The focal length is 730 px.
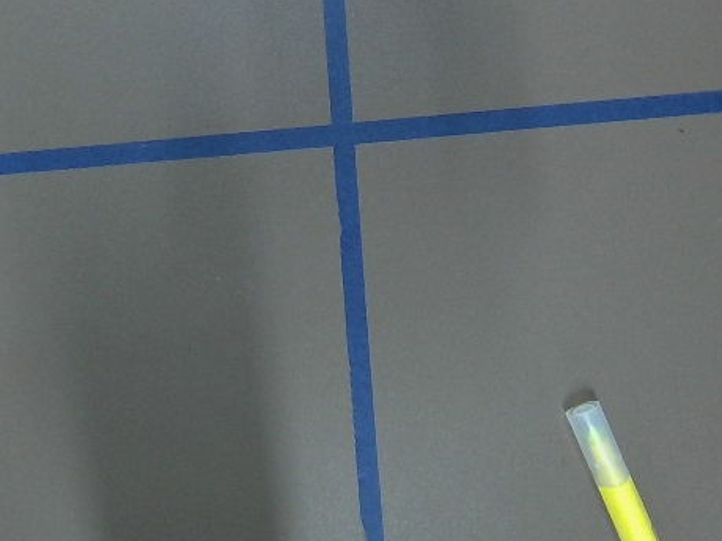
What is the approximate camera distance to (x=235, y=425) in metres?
0.340

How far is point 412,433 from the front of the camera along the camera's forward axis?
342 millimetres

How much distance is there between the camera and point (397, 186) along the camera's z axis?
1.110 feet

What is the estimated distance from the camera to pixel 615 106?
339 mm

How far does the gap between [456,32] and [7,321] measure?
25.2 centimetres

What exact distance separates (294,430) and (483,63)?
0.628 feet

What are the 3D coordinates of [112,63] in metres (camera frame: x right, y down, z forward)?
(-0.117, -0.097, 0.334)

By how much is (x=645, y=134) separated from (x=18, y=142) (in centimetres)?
29.2

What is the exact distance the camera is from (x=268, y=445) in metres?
0.341

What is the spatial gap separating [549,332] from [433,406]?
64mm

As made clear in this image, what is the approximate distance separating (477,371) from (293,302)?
0.091 m

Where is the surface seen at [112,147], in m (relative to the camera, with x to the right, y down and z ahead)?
(-0.117, -0.058, 0.335)

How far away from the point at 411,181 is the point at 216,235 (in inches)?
3.72

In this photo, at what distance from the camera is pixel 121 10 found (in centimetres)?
33.4

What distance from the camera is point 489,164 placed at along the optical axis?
1.111ft

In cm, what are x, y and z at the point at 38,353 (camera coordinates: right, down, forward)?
(-15.4, 3.9, 33.8)

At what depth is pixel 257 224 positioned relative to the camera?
13.30 inches

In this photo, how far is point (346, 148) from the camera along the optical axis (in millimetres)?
337
